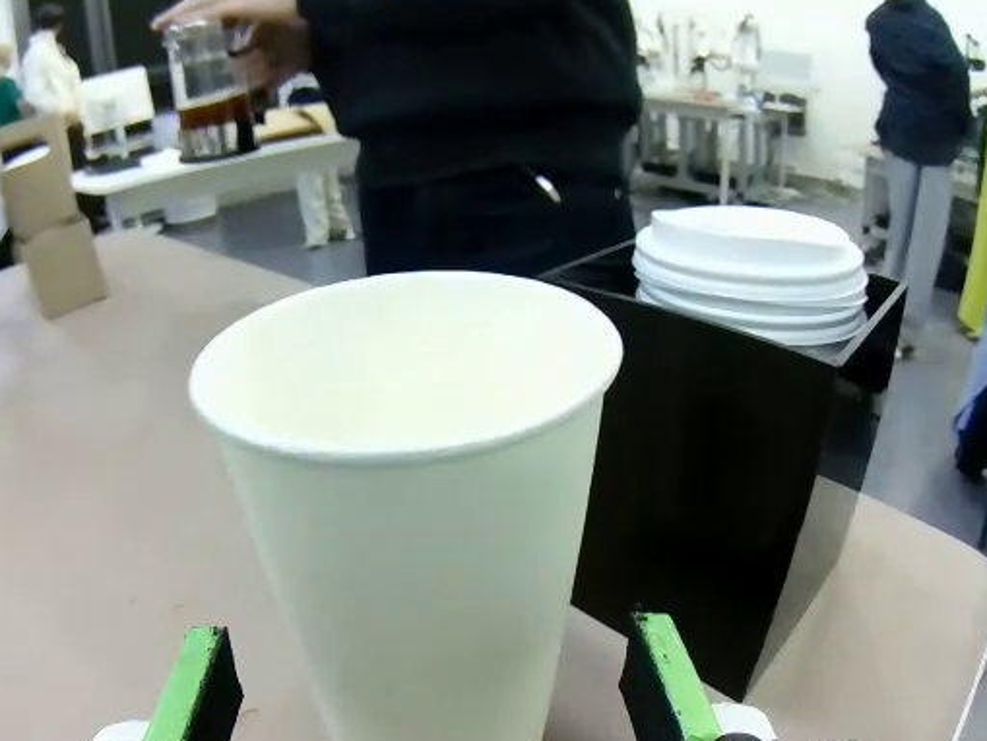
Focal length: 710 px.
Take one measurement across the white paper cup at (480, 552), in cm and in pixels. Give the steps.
Actual size ≈ 12.2 cm
Edge pixels: (369, 280), (546, 712)
Size in the image = √((546 - 369)² + (712 - 280)²) = 467 px
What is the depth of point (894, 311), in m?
0.21
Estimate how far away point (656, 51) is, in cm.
447.9
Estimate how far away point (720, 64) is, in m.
4.04
